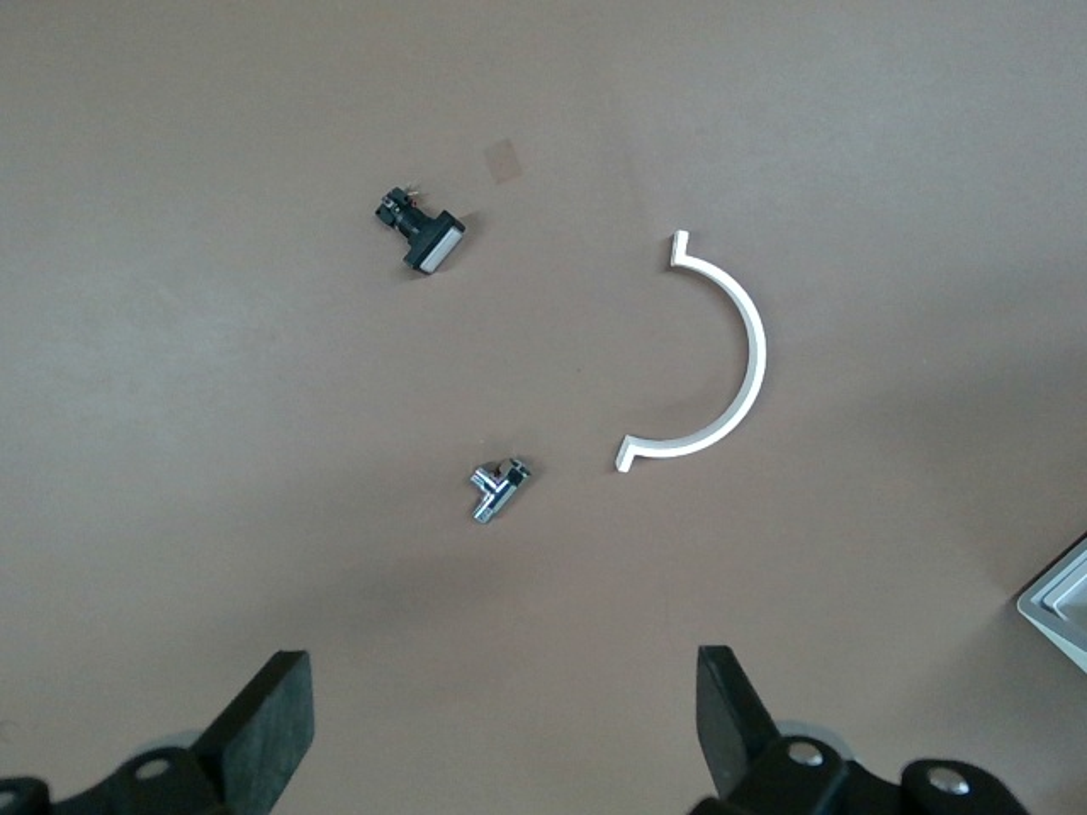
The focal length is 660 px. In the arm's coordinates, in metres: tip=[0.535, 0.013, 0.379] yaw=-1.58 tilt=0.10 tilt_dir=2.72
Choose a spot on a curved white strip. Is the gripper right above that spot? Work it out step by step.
Curved white strip: at (710, 433)
Spot straight below the gripper: (554, 407)
Error right in the image ≈ 0.125 m
Error up in the image ≈ -0.020 m
Image right, in the arm's axes = (cos(yaw), sin(yaw)) = (cos(-1.58), sin(-1.58)) = (-0.009, -1.000)
Image up, in the arm's axes = (-sin(yaw), cos(yaw)) = (1.000, -0.009)
Move = error right · image right + error up · image up = 0.125 · (-0.009, -1.000) + (-0.020) · (1.000, -0.009) = (-0.021, -0.125) m
Goal = tip + move = (0.535, 0.013) + (-0.021, -0.125) = (0.514, -0.112) m
Length of the move = √((-0.021)² + (-0.125)²) = 0.127 m
Lined up (within 0.02 m)? 0.127 ≥ 0.02, so no
